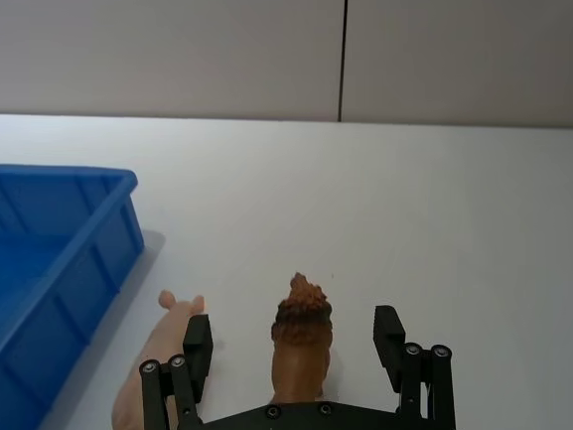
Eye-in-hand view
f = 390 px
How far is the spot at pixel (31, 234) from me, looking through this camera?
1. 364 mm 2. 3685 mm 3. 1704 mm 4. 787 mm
1. 364 mm
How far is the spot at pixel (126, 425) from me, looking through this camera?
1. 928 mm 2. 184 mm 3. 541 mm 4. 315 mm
2. 184 mm
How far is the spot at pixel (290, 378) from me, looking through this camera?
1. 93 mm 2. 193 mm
2. 193 mm
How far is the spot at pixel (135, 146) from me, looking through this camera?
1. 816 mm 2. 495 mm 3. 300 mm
2. 495 mm
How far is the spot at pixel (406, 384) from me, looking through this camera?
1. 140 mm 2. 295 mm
1. 140 mm
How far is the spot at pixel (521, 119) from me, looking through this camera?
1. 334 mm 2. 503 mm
2. 503 mm
